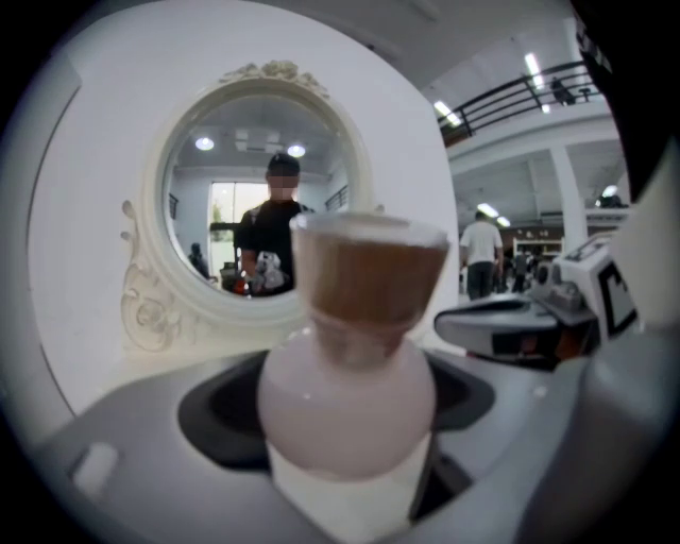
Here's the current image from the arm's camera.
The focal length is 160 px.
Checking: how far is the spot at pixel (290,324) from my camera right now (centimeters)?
32.4 cm
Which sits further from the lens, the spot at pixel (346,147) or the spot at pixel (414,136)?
the spot at pixel (414,136)
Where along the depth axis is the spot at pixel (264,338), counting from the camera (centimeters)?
30.4 cm
